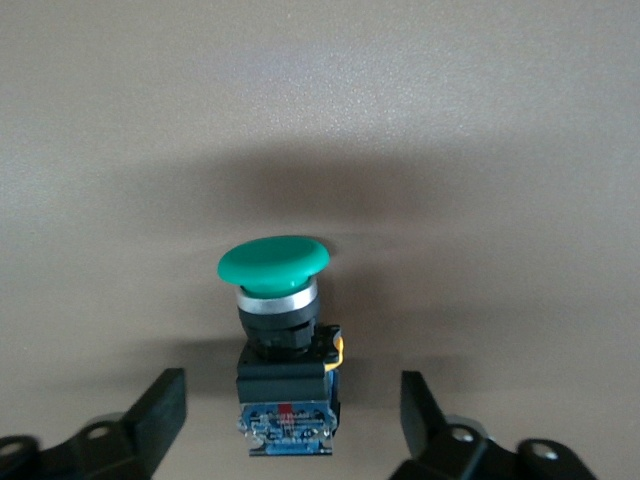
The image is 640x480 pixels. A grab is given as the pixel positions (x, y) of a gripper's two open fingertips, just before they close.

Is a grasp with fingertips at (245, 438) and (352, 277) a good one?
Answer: No

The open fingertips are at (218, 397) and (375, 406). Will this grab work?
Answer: Yes

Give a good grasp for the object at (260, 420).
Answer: [[223, 341], [370, 334]]

